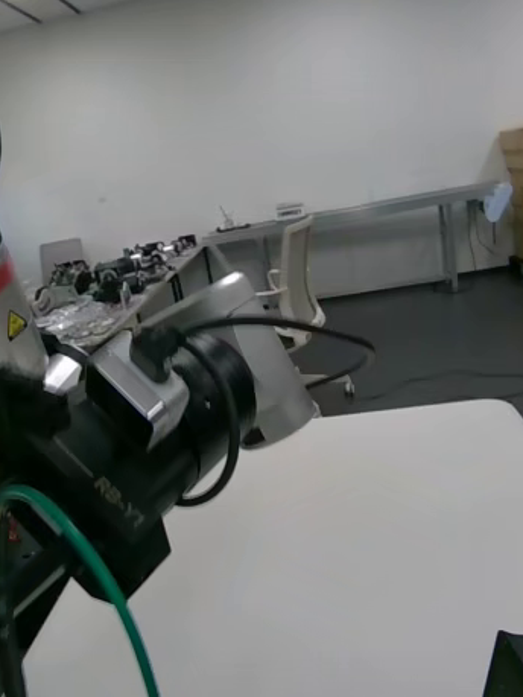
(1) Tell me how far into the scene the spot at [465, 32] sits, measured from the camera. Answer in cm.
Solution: roughly 456.1 centimeters
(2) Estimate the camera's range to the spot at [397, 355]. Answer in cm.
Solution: roughly 375.1 centimeters
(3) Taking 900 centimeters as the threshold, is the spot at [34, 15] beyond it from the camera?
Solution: no
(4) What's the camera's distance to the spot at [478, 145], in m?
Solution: roughly 4.750 meters
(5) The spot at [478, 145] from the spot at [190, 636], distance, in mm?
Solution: roughly 4816 millimeters
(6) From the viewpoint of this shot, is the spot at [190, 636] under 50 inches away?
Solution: yes
